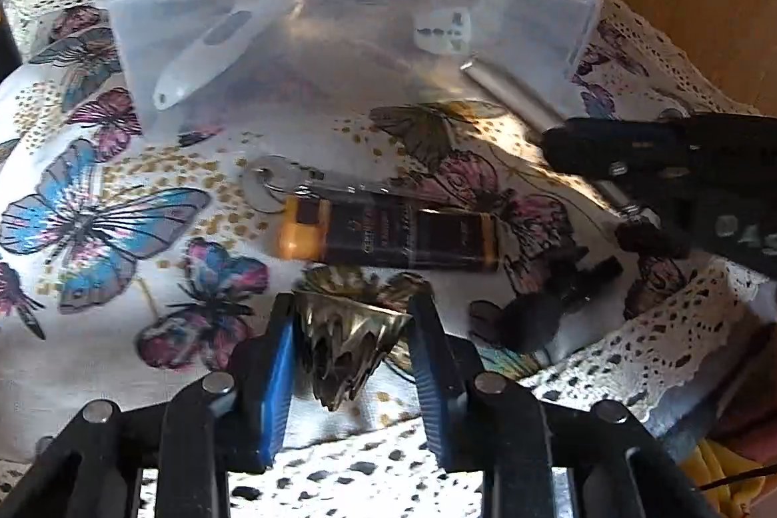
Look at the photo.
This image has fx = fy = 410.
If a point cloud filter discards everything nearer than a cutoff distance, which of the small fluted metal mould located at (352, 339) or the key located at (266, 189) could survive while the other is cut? the key
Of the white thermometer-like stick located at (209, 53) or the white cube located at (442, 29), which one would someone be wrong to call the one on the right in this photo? the white thermometer-like stick
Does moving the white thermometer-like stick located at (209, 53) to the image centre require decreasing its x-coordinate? no
